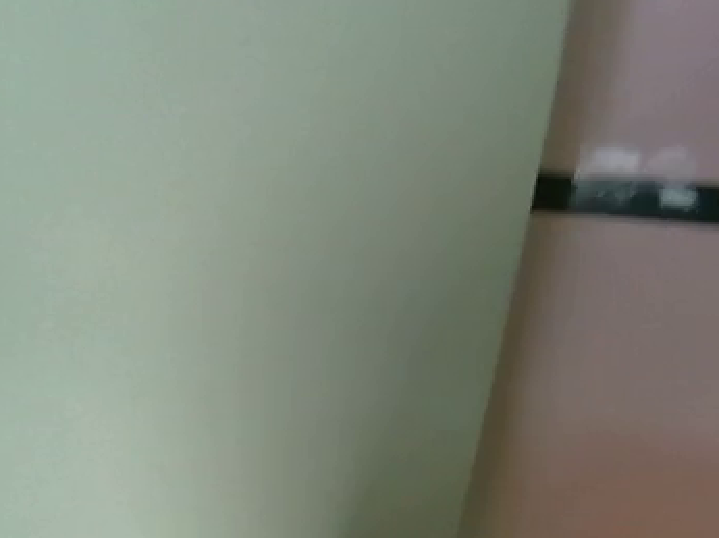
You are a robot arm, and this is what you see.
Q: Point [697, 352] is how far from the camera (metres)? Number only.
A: 0.080
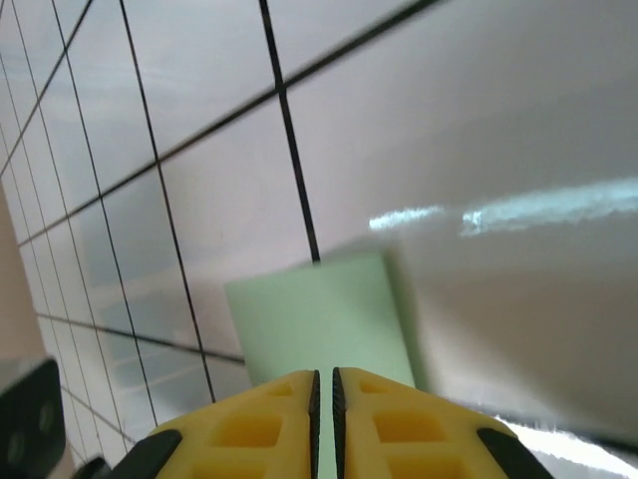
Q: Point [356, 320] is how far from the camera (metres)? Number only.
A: 0.123
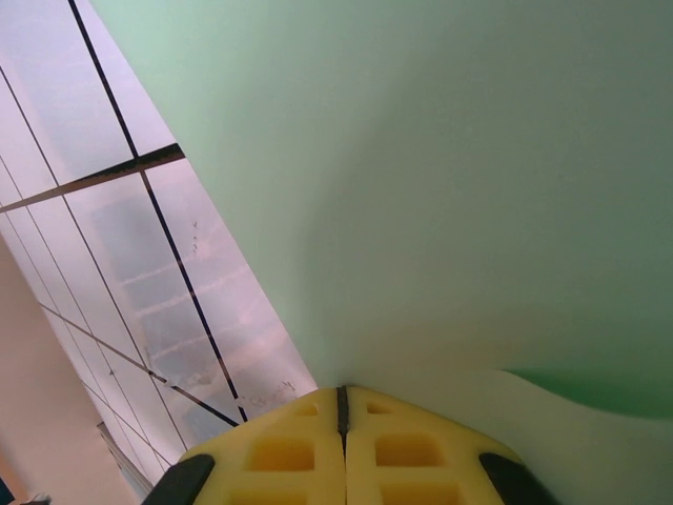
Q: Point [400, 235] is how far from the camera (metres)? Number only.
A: 0.065
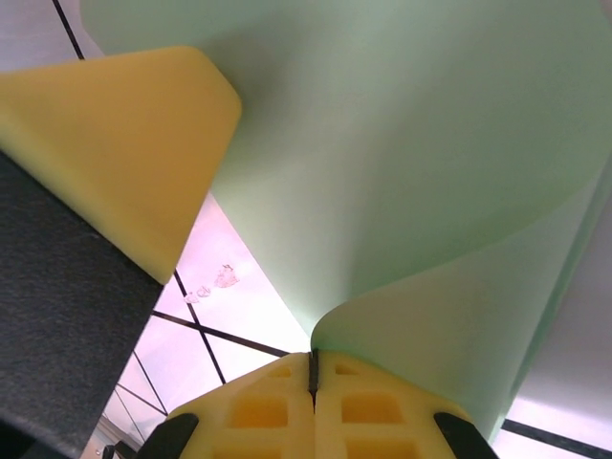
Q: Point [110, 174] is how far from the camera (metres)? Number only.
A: 0.052
